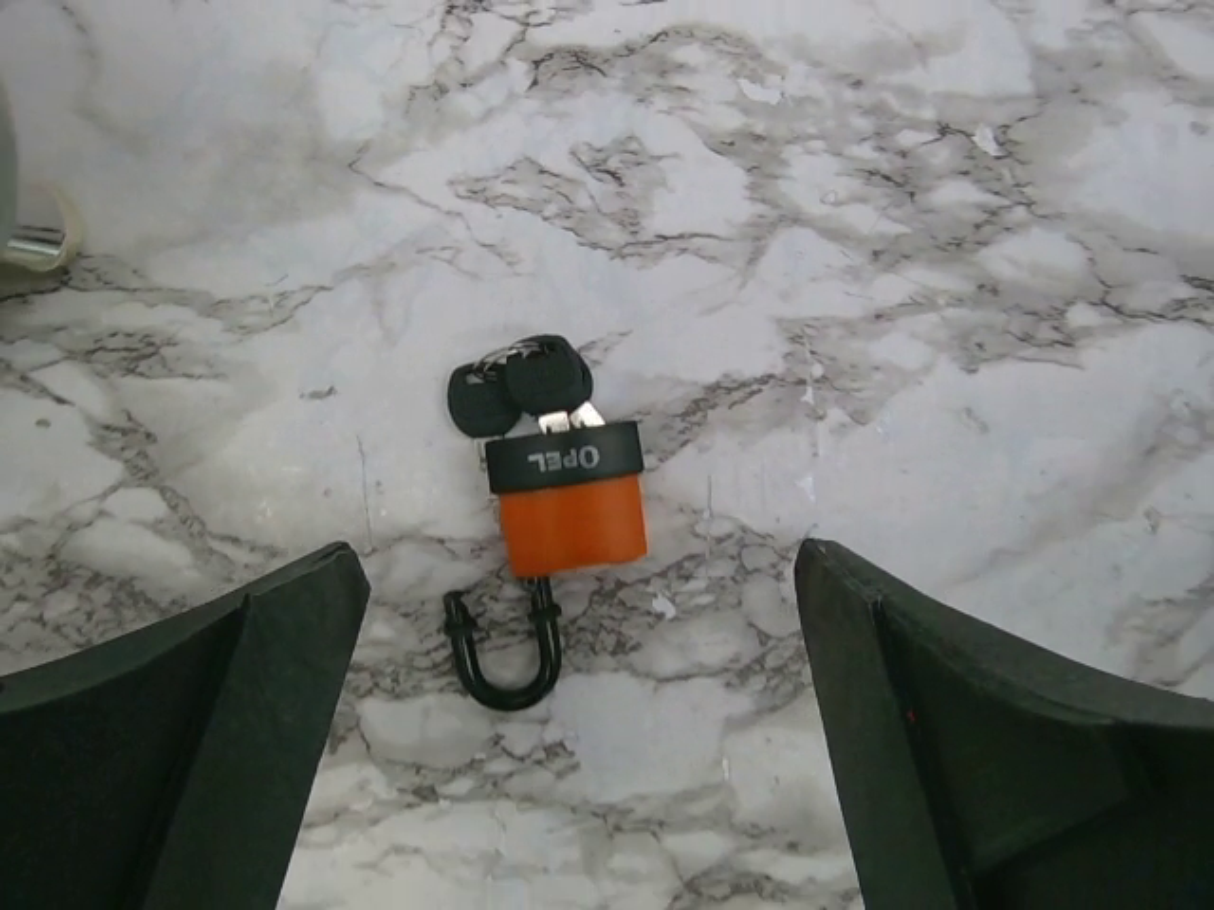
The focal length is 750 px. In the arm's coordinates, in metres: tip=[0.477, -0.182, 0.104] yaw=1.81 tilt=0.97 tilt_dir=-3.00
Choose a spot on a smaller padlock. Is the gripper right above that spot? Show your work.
Smaller padlock: pixel (566, 488)
Going straight down, the gripper lands at: (554, 549)
Gap right in the picture ≈ 0.005 m
Gap up in the picture ≈ 0.018 m
Picture right, in the arm's axes = (cos(yaw), sin(yaw)) = (cos(1.81), sin(1.81)) = (-0.237, 0.972)
Picture up, in the arm's axes = (-sin(yaw), cos(yaw)) = (-0.972, -0.237)
Move = gap right × picture right + gap up × picture up = 0.005 × (-0.237, 0.972) + 0.018 × (-0.972, -0.237) = (-0.019, 0.001) m
Goal = tip + move = (0.477, -0.182) + (-0.019, 0.001) = (0.458, -0.181) m
Distance to move = √((-0.019)² + 0.001²) = 0.019 m
Lined up (within 0.02 m)? 0.019 < 0.02, so yes
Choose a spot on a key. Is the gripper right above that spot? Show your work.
Key: pixel (482, 408)
Going straight down, the gripper lands at: (554, 549)
Gap right in the picture ≈ -0.020 m
Gap up in the picture ≈ 0.043 m
Picture right, in the arm's axes = (cos(yaw), sin(yaw)) = (cos(1.81), sin(1.81)) = (-0.237, 0.972)
Picture up, in the arm's axes = (-sin(yaw), cos(yaw)) = (-0.972, -0.237)
Move = gap right × picture right + gap up × picture up = -0.020 × (-0.237, 0.972) + 0.043 × (-0.972, -0.237) = (-0.037, -0.030) m
Goal = tip + move = (0.477, -0.182) + (-0.037, -0.030) = (0.440, -0.212) m
Distance to move = √((-0.037)² + (-0.030)²) = 0.048 m
Lined up (within 0.02 m)? 0.048 ≥ 0.02, so no
